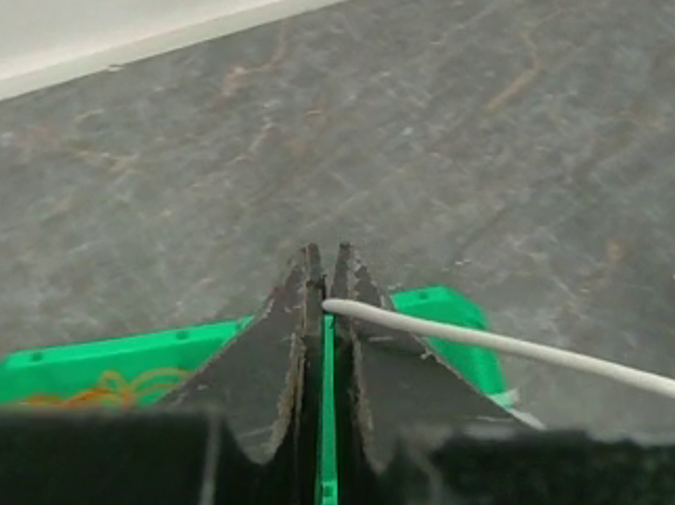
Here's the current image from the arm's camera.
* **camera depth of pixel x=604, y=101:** 76.1 cm
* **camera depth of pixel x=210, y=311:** 62.6 cm
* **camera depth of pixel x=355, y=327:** 10.9 cm
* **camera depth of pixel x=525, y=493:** 3.3 cm
